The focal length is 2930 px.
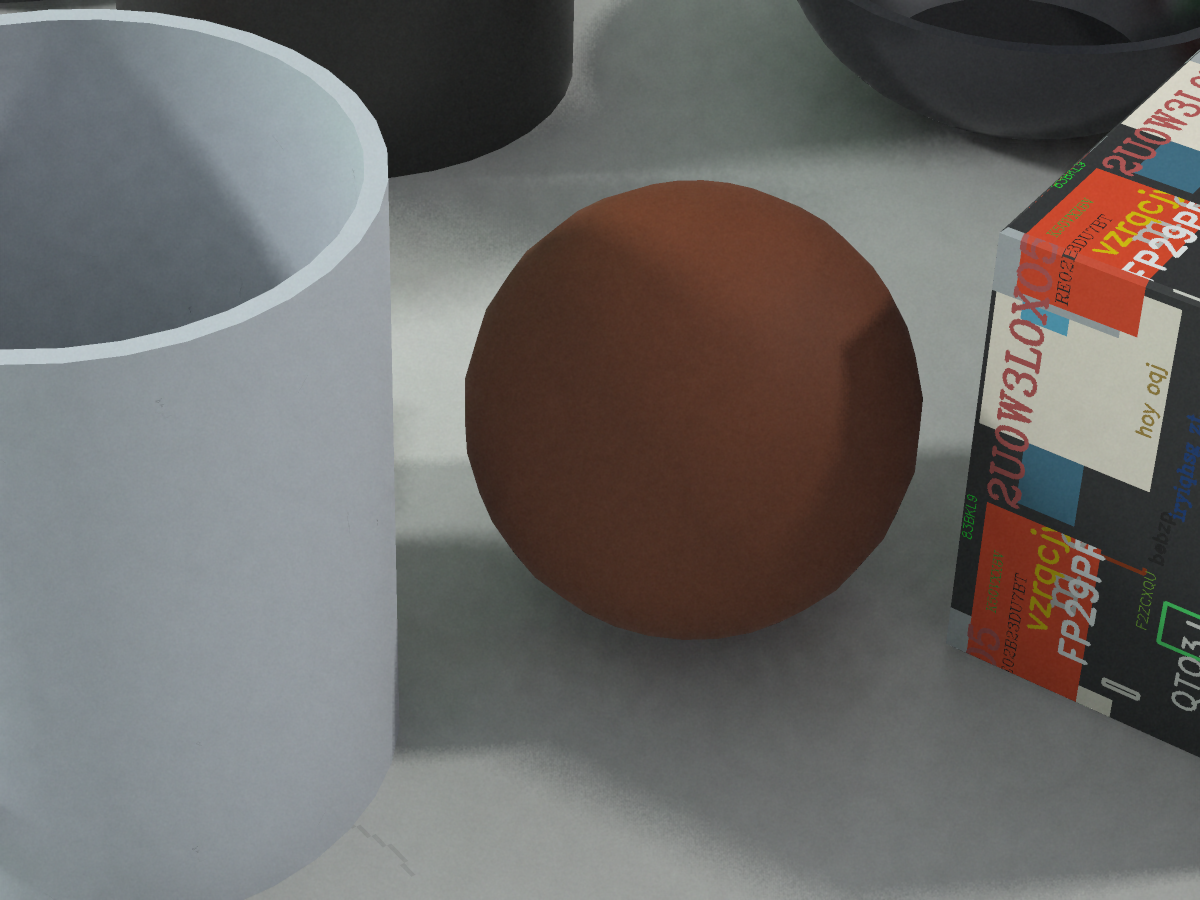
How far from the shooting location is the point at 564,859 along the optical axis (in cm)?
40.1

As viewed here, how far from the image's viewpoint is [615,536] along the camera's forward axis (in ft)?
1.317

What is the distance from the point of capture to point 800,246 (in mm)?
407

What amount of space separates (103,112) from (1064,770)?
16.4 cm

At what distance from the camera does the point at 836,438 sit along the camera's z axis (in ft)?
1.312

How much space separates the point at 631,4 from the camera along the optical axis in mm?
592

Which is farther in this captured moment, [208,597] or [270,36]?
[270,36]

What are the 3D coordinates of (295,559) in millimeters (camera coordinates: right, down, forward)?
(-38, 14, 366)

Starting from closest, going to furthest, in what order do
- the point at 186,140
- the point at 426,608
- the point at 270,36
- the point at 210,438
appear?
the point at 210,438, the point at 186,140, the point at 426,608, the point at 270,36

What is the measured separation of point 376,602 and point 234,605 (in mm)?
32

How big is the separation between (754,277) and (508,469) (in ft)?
0.143

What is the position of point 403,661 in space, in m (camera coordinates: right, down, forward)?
(-0.029, 0.031, 0.432)

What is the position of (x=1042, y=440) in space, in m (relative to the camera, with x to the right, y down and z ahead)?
(0.061, -0.001, 0.407)

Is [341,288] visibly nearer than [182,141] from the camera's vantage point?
Yes

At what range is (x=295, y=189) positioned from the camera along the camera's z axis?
398 millimetres

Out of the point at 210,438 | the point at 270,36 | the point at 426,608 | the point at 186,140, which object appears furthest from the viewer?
the point at 270,36

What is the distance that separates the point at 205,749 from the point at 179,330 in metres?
0.063

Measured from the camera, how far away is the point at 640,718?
1.389 ft

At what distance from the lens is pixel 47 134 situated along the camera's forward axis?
404mm

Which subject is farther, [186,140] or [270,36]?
[270,36]

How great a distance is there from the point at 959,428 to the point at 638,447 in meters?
0.102

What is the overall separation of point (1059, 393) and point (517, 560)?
9.4 cm

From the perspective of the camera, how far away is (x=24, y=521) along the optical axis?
1.131 ft
